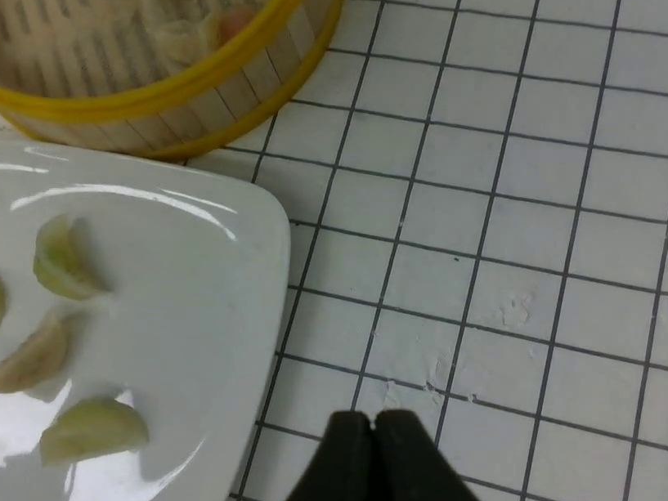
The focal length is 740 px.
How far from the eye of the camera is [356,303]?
0.414 metres

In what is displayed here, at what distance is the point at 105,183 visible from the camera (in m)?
0.458

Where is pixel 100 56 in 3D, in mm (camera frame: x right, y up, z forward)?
(-144, 120, 467)

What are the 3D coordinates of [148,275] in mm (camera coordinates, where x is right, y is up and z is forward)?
(-109, -15, 438)

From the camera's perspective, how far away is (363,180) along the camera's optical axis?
17.22 inches

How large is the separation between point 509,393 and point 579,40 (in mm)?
214

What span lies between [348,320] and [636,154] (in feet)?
0.607

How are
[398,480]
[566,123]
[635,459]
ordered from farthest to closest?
[566,123], [635,459], [398,480]

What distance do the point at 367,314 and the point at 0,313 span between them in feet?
0.722

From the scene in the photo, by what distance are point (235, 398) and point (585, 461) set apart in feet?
0.602

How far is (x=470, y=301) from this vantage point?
403 millimetres

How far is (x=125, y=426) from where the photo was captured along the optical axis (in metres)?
0.404

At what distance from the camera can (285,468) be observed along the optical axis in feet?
1.289

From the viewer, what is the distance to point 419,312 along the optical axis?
406 mm

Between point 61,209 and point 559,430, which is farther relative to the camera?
point 61,209

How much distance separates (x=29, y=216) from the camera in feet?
1.524

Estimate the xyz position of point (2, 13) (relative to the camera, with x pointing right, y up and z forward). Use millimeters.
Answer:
(-214, 153, 491)

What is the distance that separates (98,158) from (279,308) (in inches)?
5.95

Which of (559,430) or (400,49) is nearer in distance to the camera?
(559,430)

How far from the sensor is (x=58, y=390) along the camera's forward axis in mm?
427

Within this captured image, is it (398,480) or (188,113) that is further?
(188,113)

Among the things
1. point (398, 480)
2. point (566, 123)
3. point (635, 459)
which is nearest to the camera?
point (398, 480)

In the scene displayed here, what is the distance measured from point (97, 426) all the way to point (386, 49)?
0.915ft
